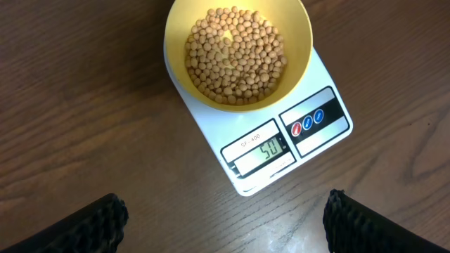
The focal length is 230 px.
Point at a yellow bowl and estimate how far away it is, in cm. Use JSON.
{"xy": [283, 11], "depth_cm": 21.4}
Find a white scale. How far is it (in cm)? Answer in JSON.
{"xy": [264, 140], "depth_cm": 24.4}
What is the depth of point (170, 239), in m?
0.25
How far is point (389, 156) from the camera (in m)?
0.28
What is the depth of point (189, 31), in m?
0.21
